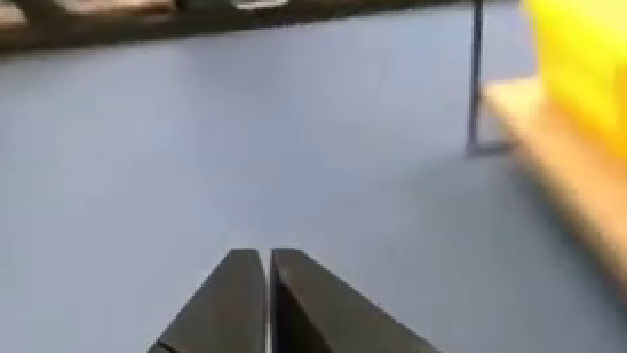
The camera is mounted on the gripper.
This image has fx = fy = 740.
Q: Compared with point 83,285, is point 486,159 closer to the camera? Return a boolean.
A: False
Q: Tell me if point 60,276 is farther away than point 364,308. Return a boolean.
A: True
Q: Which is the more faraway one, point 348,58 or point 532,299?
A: point 348,58
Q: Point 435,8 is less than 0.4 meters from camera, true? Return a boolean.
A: False
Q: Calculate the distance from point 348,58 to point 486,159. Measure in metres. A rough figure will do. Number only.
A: 0.20
